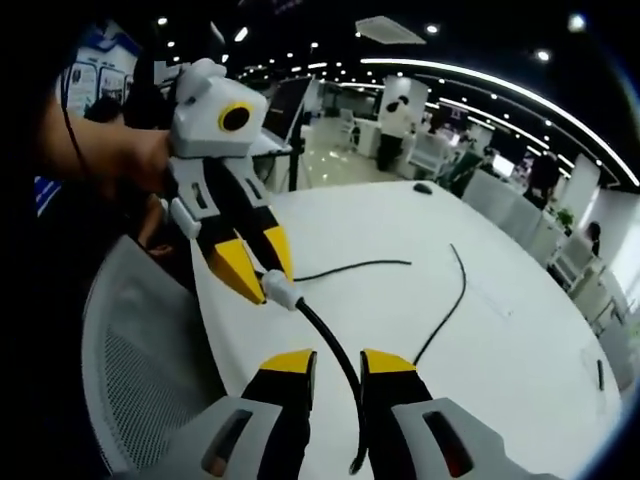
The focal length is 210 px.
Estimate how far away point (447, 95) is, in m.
4.167
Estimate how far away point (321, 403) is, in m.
0.232
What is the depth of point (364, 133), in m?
3.704
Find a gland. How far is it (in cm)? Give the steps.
Location: (281, 292)
Endpoints: (275, 301), (286, 279)
Size in the image = sqrt((286 - 275)^2 + (301 - 279)^2) = 25 px
Physical size: about 1.6 cm
Depth = focal length * physical size / size in the image = 210 * 1.6 / 25 = 13.4 cm
